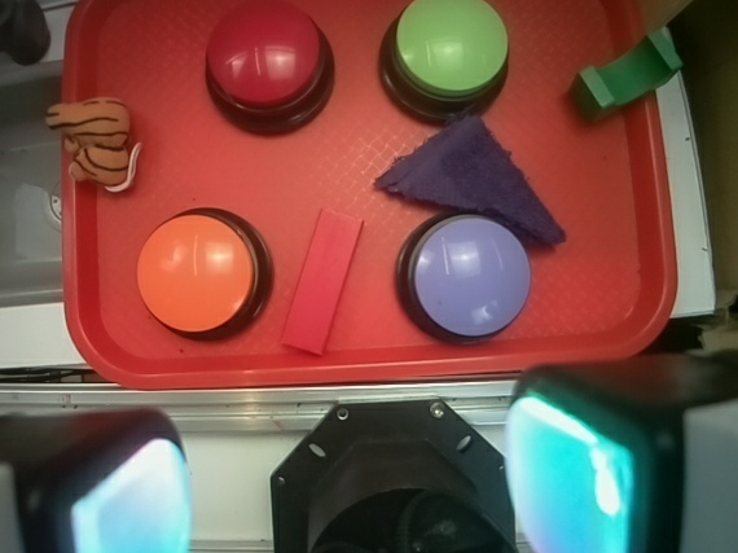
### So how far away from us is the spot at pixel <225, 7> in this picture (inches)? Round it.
12

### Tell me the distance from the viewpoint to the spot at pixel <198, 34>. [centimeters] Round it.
29

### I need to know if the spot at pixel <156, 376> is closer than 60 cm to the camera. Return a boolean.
True

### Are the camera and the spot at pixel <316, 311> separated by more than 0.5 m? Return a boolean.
False

